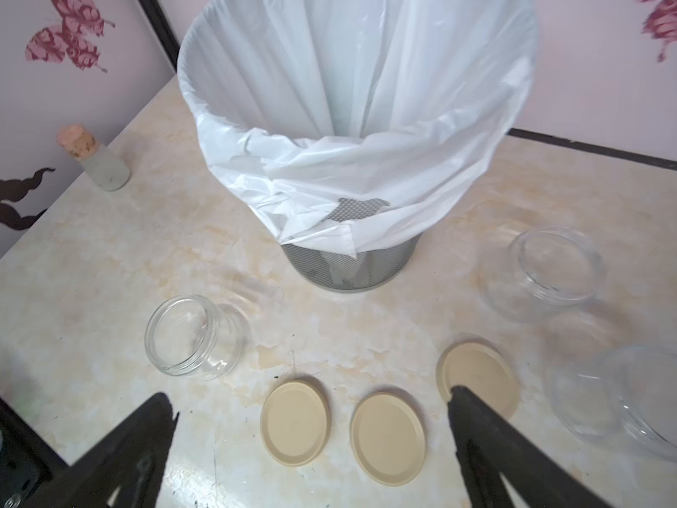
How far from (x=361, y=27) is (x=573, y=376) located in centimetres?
44.8

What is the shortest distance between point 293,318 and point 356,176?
0.28m

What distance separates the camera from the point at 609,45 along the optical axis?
44.7 cm

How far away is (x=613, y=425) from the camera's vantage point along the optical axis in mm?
348

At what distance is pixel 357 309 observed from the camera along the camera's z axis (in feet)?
1.35

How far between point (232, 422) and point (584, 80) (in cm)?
70.8

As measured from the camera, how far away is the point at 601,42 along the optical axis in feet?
1.46

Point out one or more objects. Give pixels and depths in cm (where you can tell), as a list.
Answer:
- white liner [353, 109]: 37.2 cm
- tabletop [90, 264]: 45.5 cm
- mesh bin [349, 271]

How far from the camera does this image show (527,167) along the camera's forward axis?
50.3 cm

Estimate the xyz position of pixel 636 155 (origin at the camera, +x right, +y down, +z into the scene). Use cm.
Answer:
(49.4, -15.4, 52.5)

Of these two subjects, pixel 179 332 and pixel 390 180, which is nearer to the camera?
pixel 390 180

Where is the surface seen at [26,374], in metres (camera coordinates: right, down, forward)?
(-0.465, 0.168, 0.382)

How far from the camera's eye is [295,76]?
12.71 inches

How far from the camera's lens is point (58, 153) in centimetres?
54.4

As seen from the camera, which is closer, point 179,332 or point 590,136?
point 179,332

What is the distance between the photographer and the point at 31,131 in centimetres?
49.1

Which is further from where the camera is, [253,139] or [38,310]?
[38,310]

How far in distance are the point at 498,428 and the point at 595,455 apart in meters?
0.38
